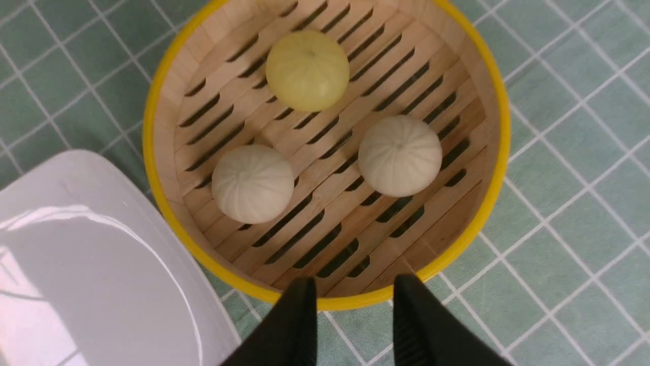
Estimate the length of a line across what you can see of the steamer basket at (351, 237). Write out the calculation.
Real size ≈ 22.1 cm
Edge pixels: (144, 155), (507, 155)
Size in pixels = 507 - 144 = 363 px
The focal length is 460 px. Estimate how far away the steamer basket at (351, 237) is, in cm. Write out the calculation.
Depth = focal length · real size / size in pixels = 460 · 22.1 / 363 = 28.0 cm
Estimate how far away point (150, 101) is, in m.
0.291
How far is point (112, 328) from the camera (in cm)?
32.4
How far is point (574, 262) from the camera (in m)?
0.323
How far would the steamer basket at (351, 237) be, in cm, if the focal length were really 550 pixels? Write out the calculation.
Depth = focal length · real size / size in pixels = 550 · 22.1 / 363 = 33.5 cm
